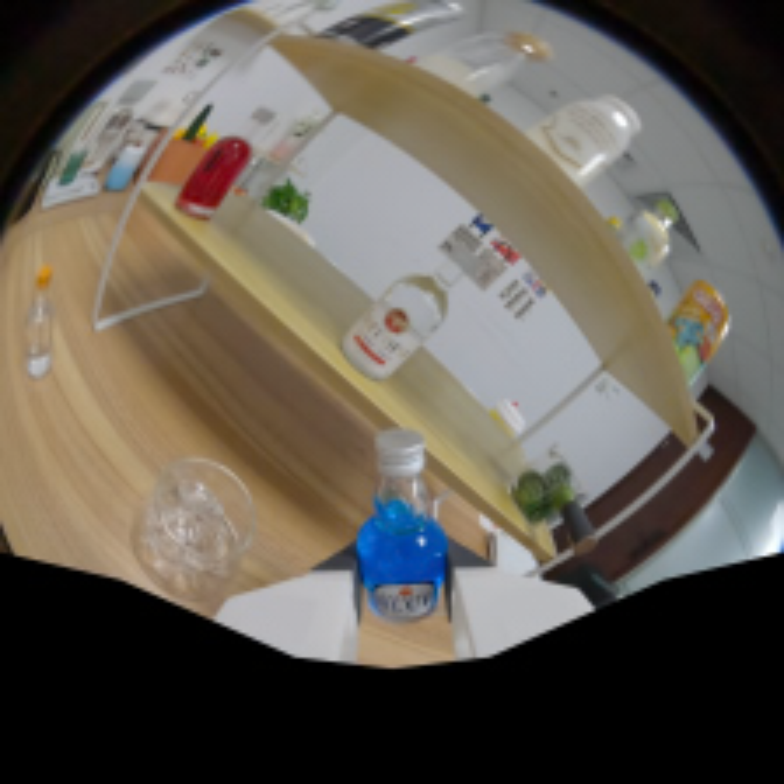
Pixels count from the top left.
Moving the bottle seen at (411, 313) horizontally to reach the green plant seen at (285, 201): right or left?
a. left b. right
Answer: a. left
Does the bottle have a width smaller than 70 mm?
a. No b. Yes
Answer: b. Yes
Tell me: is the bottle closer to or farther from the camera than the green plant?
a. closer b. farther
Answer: a. closer
